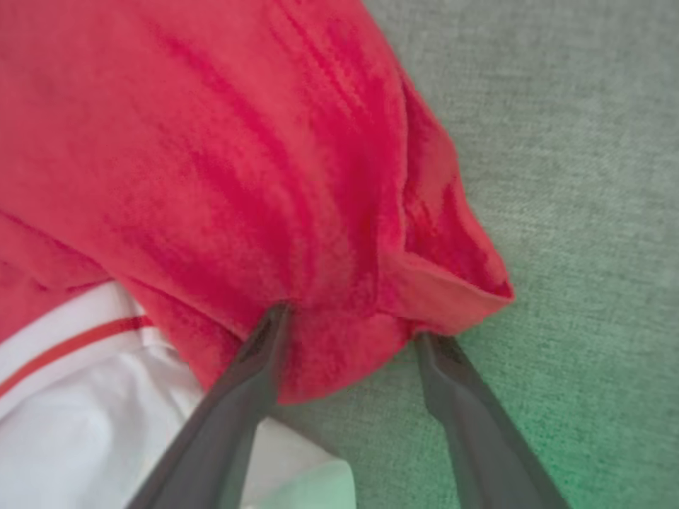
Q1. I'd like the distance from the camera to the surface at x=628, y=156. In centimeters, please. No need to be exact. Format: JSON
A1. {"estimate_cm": 8}

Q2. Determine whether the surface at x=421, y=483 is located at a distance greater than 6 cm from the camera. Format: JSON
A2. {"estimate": true}

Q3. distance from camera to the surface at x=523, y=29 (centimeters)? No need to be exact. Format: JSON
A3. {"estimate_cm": 8}

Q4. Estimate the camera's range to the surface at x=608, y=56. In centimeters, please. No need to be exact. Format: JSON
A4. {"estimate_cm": 8}

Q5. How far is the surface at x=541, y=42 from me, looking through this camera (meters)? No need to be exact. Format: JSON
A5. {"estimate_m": 0.08}

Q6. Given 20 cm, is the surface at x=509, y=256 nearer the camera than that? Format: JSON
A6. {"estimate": true}

